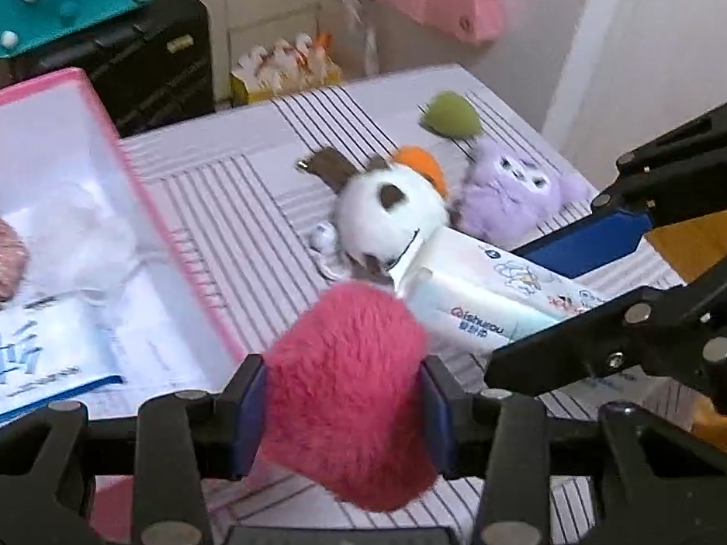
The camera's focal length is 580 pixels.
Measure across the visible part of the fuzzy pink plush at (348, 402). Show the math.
True span ~ 5.8 cm
Endpoints: (348, 282), (348, 501)
Span in pixels = 501 - 282 = 219 px
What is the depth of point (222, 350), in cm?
24.8
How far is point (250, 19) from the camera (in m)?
1.24
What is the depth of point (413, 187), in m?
0.37
